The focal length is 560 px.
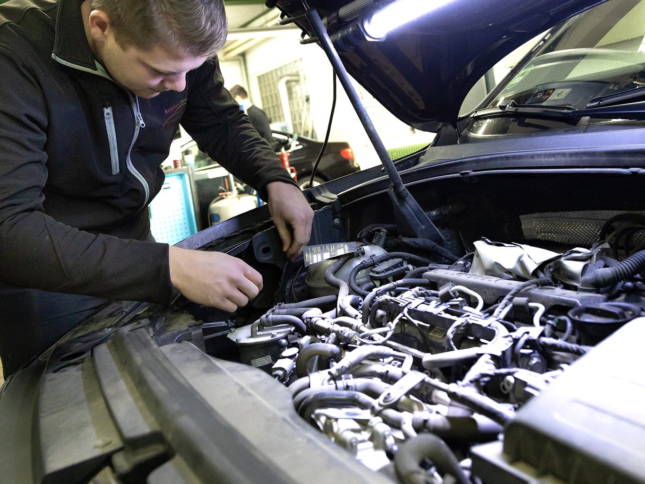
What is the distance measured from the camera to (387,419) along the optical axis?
0.85 metres

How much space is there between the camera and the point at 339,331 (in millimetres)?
1173

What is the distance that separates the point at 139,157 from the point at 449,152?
940 mm

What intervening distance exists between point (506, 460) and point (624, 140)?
866 mm

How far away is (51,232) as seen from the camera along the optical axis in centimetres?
124

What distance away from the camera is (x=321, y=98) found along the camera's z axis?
29.0 ft

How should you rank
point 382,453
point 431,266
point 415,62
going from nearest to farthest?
point 382,453 → point 431,266 → point 415,62

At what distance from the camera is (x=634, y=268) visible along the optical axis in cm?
97

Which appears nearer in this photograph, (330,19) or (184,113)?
(330,19)

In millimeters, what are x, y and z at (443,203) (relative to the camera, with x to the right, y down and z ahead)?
(373, -120, 1678)

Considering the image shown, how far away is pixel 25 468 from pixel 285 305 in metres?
0.66

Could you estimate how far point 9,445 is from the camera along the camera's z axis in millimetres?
986

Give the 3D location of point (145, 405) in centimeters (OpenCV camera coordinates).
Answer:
(-28, 26, 90)

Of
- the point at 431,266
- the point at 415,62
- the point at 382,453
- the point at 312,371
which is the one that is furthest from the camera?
the point at 415,62

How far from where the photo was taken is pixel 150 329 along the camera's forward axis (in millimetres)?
1320

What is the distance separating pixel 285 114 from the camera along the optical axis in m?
9.24

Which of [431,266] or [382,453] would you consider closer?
[382,453]

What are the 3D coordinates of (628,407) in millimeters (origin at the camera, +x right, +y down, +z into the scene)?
(329, 177, 573)

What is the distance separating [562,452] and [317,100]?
8694mm

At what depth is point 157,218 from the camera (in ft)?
18.0

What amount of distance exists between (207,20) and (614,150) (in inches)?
36.8

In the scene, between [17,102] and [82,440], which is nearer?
[82,440]

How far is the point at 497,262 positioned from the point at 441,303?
19cm
